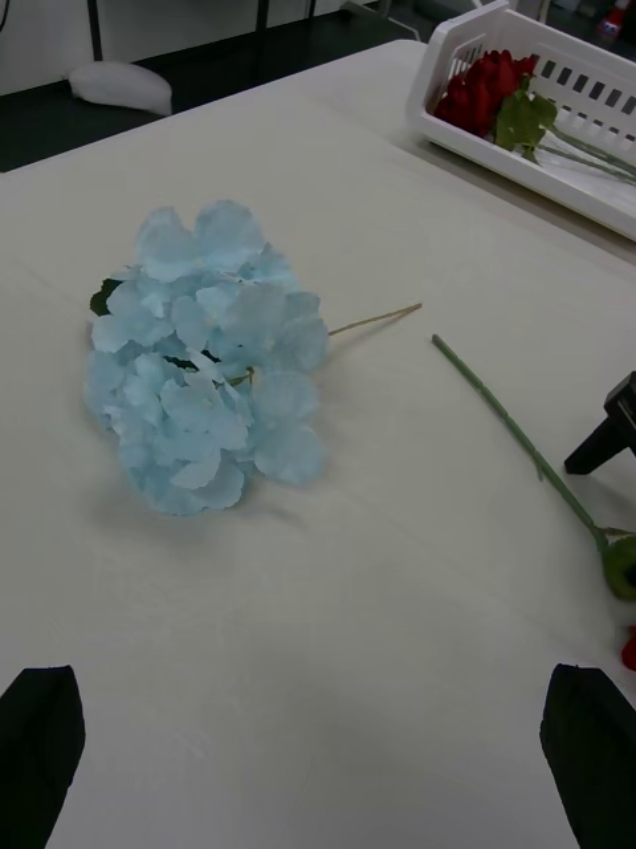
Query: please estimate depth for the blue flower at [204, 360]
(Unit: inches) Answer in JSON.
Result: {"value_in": 10.2}
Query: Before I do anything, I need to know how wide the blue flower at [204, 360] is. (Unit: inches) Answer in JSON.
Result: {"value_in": 5.6}
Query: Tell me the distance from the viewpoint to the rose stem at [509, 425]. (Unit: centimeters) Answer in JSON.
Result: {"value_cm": 39.6}
